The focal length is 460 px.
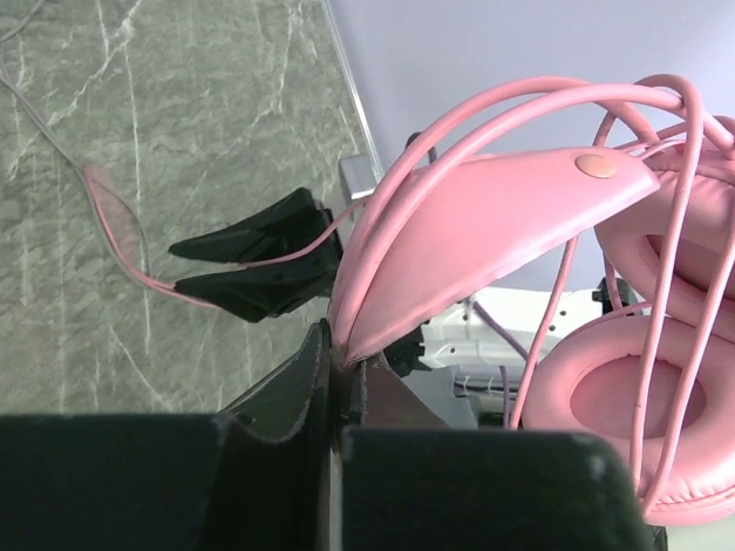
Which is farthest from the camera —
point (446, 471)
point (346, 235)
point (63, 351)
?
point (63, 351)

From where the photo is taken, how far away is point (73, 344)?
1.395 feet

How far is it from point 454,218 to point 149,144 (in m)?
0.478

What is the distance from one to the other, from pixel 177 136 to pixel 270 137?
0.145 m

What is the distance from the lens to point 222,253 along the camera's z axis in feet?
1.268

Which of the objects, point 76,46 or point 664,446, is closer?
point 664,446

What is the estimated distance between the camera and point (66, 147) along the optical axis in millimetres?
437

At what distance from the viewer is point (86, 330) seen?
0.435 m

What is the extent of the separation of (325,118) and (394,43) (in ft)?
0.656

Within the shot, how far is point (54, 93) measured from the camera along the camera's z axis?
0.435m

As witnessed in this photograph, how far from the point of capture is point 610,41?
63.5 cm

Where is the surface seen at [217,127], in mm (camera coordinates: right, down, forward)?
(-189, -186, 578)

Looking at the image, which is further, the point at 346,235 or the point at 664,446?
the point at 346,235

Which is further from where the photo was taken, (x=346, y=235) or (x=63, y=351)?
(x=63, y=351)

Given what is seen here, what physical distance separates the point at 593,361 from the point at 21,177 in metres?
0.476

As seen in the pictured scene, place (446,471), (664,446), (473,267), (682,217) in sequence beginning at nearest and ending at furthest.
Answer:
(446,471)
(473,267)
(682,217)
(664,446)

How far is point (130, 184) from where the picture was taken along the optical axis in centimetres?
48.3

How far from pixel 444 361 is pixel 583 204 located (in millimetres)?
485

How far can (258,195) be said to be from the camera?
2.025ft

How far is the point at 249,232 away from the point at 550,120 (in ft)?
1.806

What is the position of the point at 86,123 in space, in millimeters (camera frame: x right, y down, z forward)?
(-280, -151, 454)

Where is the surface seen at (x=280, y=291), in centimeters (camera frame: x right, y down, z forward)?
(-7.2, 1.3, 38.4)

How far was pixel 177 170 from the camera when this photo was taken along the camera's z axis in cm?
52.8
